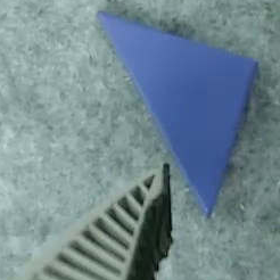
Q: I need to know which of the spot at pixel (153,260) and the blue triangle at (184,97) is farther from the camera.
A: the blue triangle at (184,97)
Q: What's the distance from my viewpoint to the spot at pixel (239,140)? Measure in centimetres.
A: around 15.6 centimetres
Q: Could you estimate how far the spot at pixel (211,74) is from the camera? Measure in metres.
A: around 0.145 metres
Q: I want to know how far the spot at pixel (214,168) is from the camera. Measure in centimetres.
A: around 14.8 centimetres
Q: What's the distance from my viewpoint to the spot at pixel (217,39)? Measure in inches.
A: around 6.1 inches
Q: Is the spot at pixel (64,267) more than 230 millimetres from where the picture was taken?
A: no
